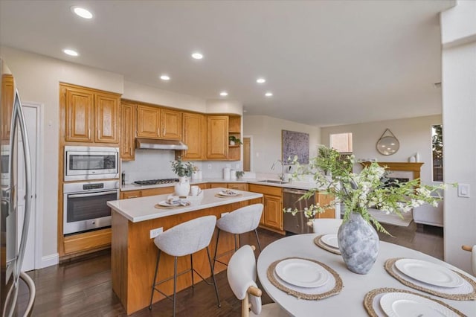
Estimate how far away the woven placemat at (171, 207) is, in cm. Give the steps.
Endpoints: (155, 205), (188, 206)
Real size ≈ 31.1 cm
Size in the image = √((188 − 155)² + (206 − 205)²) = 33 px
Focal length ≈ 220 px
Distance from the camera = focal length × real size / size in the image = 220 × 31.1 / 33 = 207.3 cm
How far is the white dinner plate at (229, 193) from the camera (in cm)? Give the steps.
Endpoints: (217, 193), (238, 193)
Real size ≈ 26.1 cm
Size in the image = 238 − 217 = 21 px
Distance from the camera = focal length × real size / size in the image = 220 × 26.1 / 21 = 273.4 cm
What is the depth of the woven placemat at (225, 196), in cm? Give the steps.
Endpoints: (215, 195), (242, 195)
Real size ≈ 32.1 cm
Size in the image = 242 − 215 = 27 px
Distance from the camera = focal length × real size / size in the image = 220 × 32.1 / 27 = 261.6 cm
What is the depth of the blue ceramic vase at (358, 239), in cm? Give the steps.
Endpoints: (357, 212), (357, 274)
Real size ≈ 33.1 cm
Size in the image = 274 − 212 = 62 px
Distance from the camera = focal length × real size / size in the image = 220 × 33.1 / 62 = 117.5 cm
